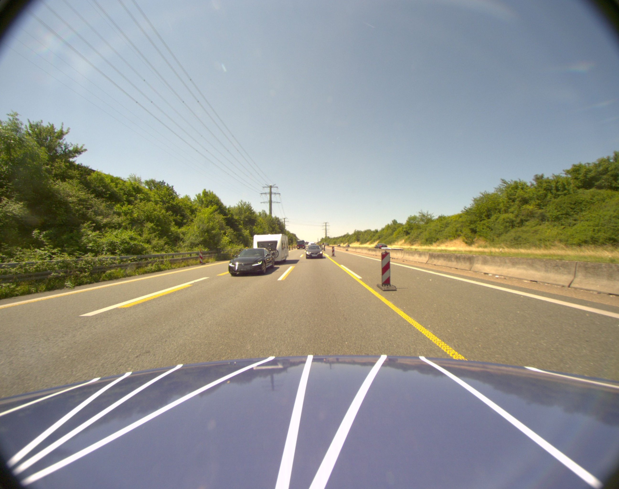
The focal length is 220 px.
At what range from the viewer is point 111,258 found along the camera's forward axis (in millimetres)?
12707

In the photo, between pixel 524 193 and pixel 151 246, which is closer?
pixel 151 246

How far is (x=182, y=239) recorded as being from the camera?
23.7 m

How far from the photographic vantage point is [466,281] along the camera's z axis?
8.42 metres

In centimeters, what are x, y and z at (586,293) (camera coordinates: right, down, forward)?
(765, 128, 603)

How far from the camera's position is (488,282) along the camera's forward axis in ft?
26.8

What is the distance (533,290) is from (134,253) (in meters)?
20.4

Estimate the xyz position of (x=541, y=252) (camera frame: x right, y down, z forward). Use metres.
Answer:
(25.00, 0.59, 23.50)

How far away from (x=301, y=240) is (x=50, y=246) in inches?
2468

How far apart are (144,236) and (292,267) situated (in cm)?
1202

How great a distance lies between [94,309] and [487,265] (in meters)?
14.6

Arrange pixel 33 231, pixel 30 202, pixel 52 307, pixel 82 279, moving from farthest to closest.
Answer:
1. pixel 30 202
2. pixel 33 231
3. pixel 82 279
4. pixel 52 307

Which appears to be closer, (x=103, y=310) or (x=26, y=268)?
(x=103, y=310)

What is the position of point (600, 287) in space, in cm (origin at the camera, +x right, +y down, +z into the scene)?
(781, 109, 585)

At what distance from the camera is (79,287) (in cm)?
983

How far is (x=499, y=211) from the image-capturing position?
3863cm

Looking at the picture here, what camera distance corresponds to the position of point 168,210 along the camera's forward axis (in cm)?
2680

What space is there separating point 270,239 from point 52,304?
11935mm

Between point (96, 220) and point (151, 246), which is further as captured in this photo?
point (151, 246)

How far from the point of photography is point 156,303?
264 inches

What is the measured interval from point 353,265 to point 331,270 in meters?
3.22

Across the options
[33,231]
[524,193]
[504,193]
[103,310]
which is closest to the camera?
[103,310]

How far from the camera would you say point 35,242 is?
1101cm
